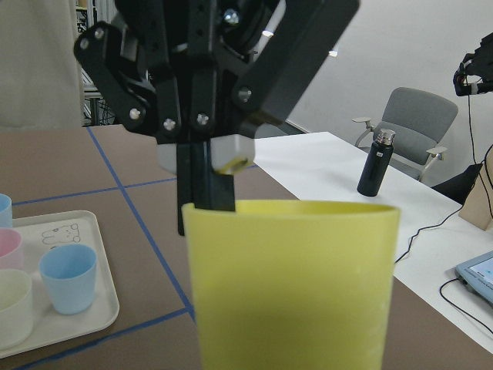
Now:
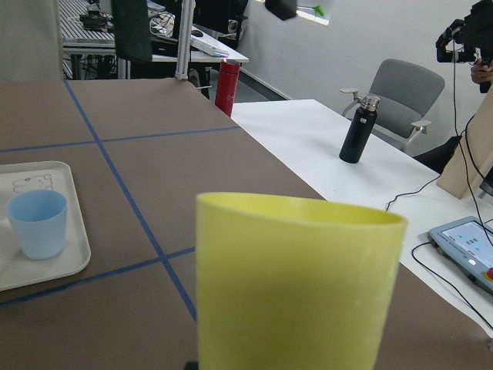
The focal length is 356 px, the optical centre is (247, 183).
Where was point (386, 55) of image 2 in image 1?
[396, 83]
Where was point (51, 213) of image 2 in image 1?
[81, 266]
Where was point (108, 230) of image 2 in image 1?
[135, 280]
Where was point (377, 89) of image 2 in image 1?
[390, 117]
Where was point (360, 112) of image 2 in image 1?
[376, 146]
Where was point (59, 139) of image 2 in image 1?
[84, 186]
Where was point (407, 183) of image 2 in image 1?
[428, 215]
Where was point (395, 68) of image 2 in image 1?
[407, 96]
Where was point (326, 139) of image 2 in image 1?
[343, 173]
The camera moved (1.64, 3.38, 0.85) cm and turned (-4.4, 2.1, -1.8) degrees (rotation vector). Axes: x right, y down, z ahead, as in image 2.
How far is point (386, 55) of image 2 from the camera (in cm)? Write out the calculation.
Same point in image 1: (396, 83)
Lens distortion: small
With the camera's turn undone = (396, 83) rotated by (4.4, -2.1, 1.8) degrees = (388, 59)
Disparity in y = 59 - 55 = 4 px, too small to triangulate
Estimated depth ≈ 264.6 cm
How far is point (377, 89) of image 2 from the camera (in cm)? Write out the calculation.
Same point in image 1: (390, 117)
Lens distortion: small
With the camera's turn undone = (390, 117) rotated by (4.4, -2.1, 1.8) degrees = (380, 94)
Disparity in y = 94 - 89 = 5 px, too small to triangulate
Estimated depth ≈ 246.6 cm
